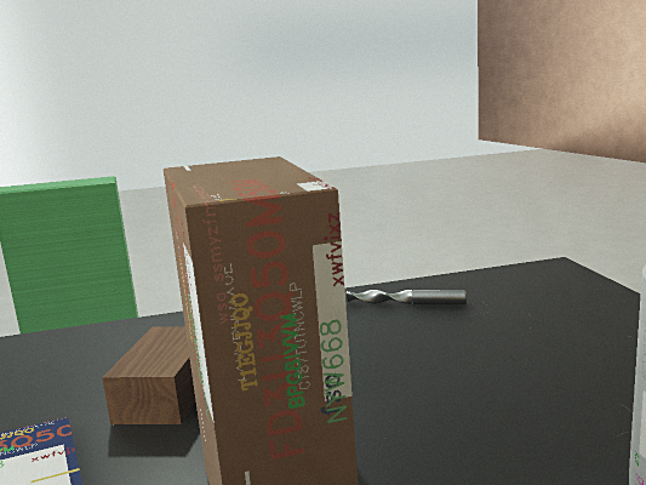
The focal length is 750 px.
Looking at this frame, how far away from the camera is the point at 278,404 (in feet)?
0.967

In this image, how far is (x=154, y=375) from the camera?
1.459 ft

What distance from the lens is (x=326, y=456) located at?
30.6 cm

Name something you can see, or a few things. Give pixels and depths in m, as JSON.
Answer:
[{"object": "box", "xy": [268, 357], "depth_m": 0.289}, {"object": "block", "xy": [152, 381], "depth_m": 0.443}]

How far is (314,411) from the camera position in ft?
0.984

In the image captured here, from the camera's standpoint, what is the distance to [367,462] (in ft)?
1.277

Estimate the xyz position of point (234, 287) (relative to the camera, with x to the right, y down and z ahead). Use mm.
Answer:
(-32, 17, 279)

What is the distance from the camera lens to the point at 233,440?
0.961 feet

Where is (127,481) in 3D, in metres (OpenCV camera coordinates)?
(-0.101, 0.125, 0.392)

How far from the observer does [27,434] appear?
431 millimetres

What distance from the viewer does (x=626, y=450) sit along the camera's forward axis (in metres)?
0.378
